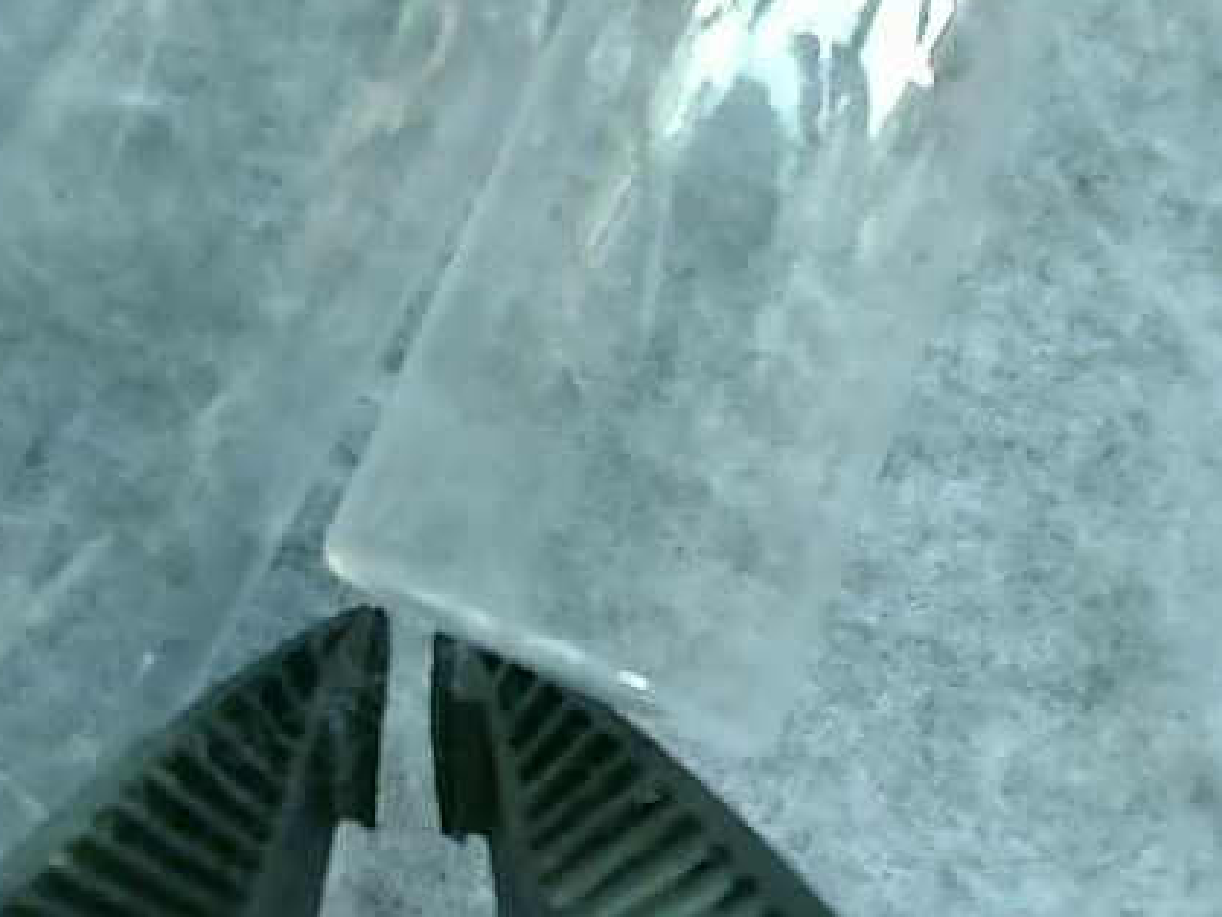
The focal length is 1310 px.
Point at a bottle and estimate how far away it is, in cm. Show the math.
Position in the image: (621, 464)
Edges: (532, 87), (959, 267)
Size in the image = √((959 - 532)² + (267 - 87)²) = 463 px
Physical size ≈ 5.1 cm
Distance = focal length · physical size / size in the image = 1310 · 5.1 / 463 = 14.4 cm
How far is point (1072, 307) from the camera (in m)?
0.146
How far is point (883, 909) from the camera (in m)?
0.138
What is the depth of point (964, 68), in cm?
14.5
